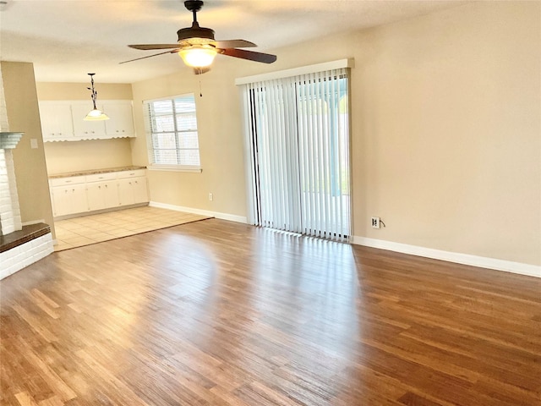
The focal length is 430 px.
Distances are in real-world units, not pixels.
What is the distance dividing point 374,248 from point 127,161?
5887mm

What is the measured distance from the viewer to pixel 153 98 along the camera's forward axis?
7852 mm

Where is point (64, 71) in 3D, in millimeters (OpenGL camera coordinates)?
(-3075, 1963, -6375)

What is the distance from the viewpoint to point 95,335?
3.03 metres

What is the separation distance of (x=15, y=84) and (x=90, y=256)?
2422 mm

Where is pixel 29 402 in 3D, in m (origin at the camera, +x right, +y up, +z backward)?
(-1.28, -1.06, -2.27)

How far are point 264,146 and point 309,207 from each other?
3.75 feet

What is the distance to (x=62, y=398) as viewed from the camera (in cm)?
228

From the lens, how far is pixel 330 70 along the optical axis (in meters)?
4.84

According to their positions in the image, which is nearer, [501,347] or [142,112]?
[501,347]

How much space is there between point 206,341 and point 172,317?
1.70 feet

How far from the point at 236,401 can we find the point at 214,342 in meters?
0.69

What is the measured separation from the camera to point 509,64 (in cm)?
362

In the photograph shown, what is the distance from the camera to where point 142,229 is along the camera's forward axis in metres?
6.42

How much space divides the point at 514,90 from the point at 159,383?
3547 mm

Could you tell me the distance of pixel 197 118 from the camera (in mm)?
7039

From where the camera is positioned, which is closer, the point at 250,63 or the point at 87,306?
the point at 87,306

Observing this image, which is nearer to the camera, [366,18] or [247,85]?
[366,18]

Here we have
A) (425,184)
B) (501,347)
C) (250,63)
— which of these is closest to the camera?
(501,347)

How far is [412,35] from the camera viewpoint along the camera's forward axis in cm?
420

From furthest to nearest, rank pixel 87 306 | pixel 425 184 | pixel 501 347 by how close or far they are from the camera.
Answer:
pixel 425 184, pixel 87 306, pixel 501 347

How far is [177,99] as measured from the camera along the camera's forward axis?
7.42 meters

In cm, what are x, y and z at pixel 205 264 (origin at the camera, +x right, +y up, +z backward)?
(-69, -65, -456)
